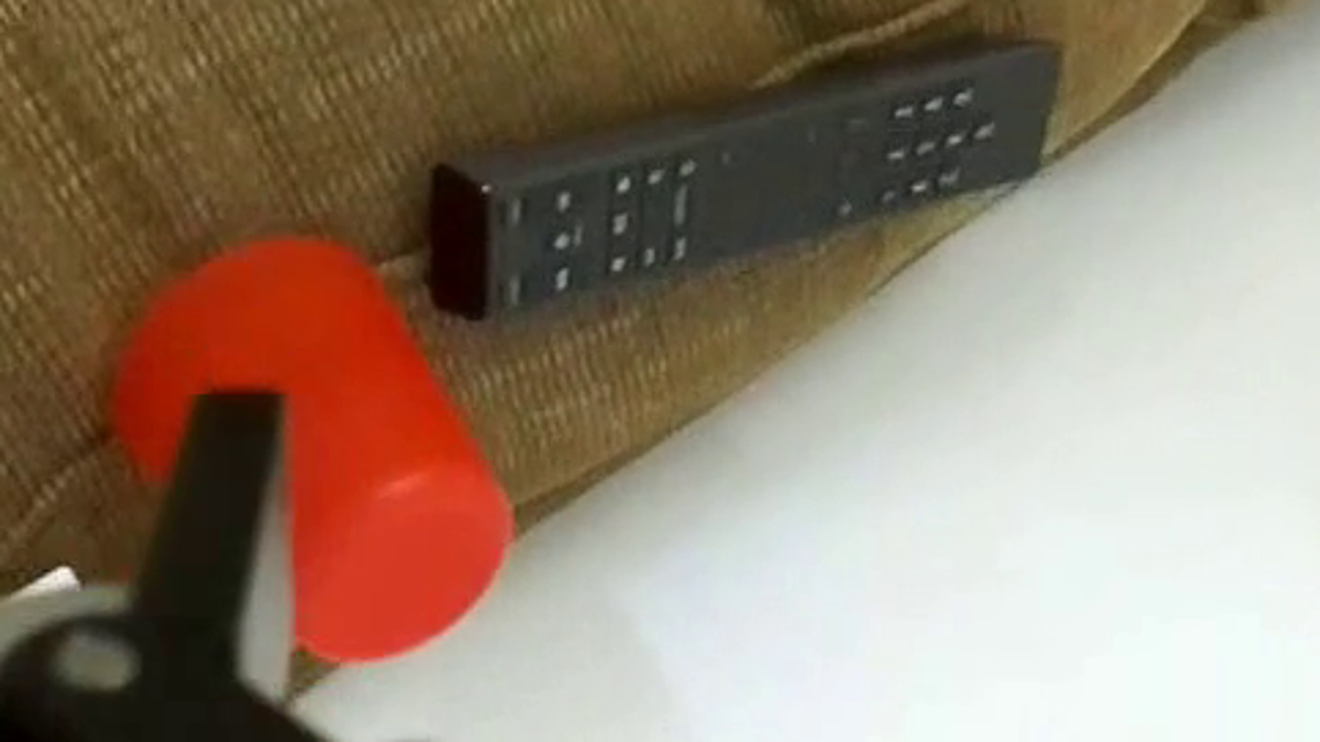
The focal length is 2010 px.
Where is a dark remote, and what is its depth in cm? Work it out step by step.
Location: (754, 176)
Endpoints: (398, 257), (1052, 110)
Size in the image = √((1052 − 398)² + (257 − 110)²) = 670 px
Physical size ≈ 18.5 cm
Distance from the camera = focal length × physical size ÷ size in the image = 2010 × 18.5 ÷ 670 = 55.5 cm
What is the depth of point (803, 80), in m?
0.530
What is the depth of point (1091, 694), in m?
0.660
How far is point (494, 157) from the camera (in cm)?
49.3
